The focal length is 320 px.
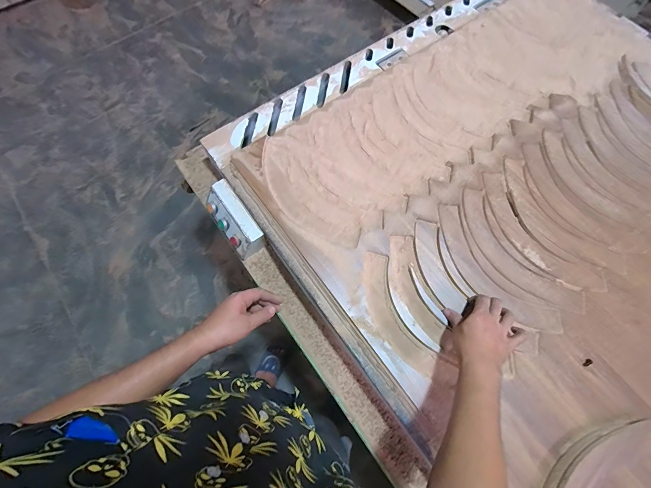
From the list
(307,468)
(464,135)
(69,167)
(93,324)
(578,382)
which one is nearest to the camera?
(307,468)

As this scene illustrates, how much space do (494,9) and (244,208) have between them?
3.280ft

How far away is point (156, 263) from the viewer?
1.645 metres

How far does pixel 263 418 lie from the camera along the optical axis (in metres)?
0.437

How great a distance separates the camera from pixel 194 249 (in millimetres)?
1652

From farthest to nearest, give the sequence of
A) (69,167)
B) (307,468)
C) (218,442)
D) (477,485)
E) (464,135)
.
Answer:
(69,167), (464,135), (307,468), (477,485), (218,442)

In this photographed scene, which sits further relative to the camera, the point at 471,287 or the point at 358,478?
the point at 358,478

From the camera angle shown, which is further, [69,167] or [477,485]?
[69,167]

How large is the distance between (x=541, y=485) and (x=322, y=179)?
731mm

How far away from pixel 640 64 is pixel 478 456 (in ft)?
3.759

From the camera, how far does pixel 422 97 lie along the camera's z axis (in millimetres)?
864

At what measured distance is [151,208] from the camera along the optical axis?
176.4 cm

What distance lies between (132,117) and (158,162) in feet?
1.387

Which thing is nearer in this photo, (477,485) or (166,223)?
(477,485)

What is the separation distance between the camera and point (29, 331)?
59.61 inches

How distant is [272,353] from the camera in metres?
1.456

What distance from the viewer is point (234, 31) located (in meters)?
2.230

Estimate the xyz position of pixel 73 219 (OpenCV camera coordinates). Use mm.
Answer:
(-1334, -128, 1700)

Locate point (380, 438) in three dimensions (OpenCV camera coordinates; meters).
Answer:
(0.123, 0.432, 0.715)

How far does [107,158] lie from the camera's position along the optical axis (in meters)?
1.902

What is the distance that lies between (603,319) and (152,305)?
5.571 feet

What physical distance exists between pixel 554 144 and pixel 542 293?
1.288 ft

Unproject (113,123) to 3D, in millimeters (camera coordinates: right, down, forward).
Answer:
(-1297, -739, 1967)
